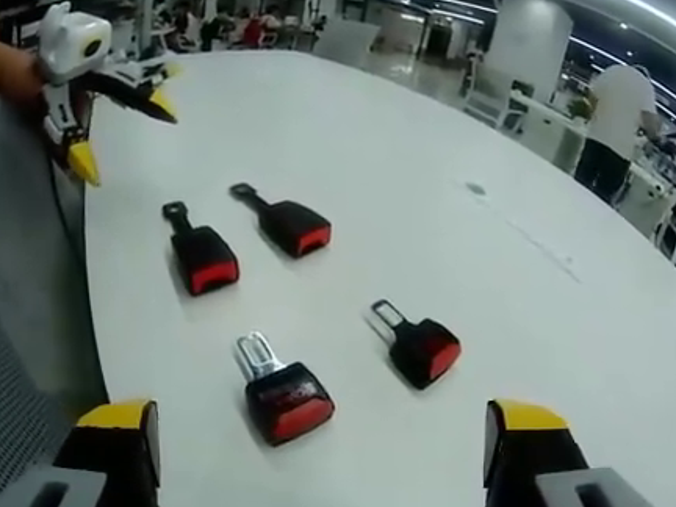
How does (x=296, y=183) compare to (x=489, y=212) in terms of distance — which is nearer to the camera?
(x=296, y=183)

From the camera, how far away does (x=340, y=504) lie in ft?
0.583

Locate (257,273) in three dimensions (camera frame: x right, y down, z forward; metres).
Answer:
(-0.083, 0.020, 0.336)

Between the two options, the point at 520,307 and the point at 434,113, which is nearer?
the point at 520,307

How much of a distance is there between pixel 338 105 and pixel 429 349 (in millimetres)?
800

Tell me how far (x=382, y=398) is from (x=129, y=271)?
0.276m

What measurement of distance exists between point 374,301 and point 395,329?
5.0 cm

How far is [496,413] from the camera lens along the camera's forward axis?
95mm

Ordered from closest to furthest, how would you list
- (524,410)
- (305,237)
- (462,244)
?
(524,410), (305,237), (462,244)

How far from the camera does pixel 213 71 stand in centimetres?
109.9

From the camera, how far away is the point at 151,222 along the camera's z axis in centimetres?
36.3

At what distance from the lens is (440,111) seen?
1.117m

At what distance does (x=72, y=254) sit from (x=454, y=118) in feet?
3.957

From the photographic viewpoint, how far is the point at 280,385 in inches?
8.51

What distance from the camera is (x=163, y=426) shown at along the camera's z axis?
7.55 inches

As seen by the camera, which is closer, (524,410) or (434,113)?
(524,410)

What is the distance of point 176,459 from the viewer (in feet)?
0.575

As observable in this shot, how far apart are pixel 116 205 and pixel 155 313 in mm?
209

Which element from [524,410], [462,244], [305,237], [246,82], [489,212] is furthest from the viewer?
[246,82]

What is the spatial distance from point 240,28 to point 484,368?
5.448 m

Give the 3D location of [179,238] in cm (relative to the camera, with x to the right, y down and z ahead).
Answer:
(-16.0, -1.6, 30.9)

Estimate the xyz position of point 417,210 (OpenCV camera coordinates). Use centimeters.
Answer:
(12.7, -6.9, 52.0)

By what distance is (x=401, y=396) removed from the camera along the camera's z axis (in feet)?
0.842
